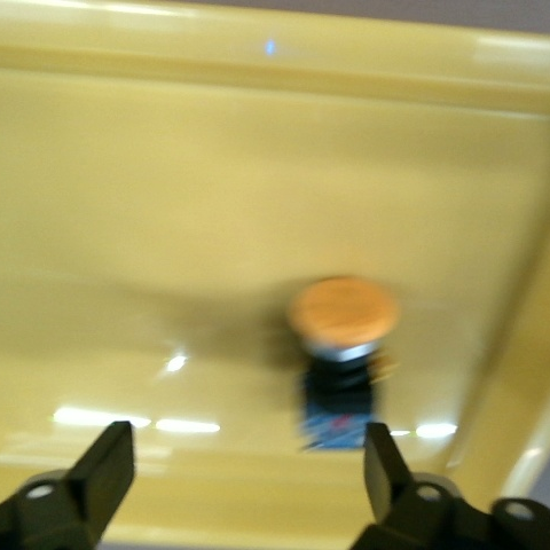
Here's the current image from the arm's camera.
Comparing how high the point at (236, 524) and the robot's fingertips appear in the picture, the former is lower.
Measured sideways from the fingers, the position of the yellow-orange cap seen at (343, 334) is 3.5 centimetres to the right.
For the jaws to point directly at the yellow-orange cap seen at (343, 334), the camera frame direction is up.
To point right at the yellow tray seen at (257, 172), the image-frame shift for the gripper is up.
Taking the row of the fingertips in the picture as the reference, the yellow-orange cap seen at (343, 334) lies above it.
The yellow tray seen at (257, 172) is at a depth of 17.2 centimetres.
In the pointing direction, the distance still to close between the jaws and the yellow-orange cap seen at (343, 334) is 1.9 centimetres.
